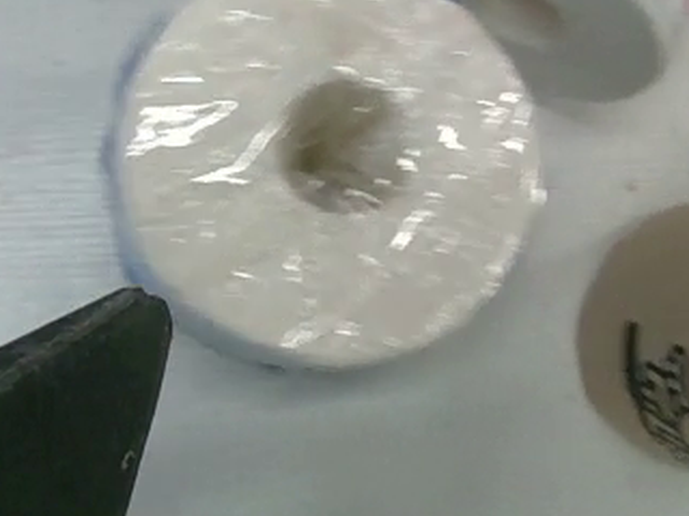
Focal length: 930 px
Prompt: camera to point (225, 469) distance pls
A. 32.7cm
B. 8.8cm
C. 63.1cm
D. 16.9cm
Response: A.

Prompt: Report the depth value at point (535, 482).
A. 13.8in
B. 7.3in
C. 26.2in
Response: A.

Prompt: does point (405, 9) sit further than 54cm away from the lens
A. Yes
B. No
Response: B.

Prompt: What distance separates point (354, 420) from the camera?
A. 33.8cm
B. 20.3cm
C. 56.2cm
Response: A.

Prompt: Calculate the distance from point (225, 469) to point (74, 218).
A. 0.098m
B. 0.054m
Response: A.

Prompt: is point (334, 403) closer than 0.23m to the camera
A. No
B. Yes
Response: A.

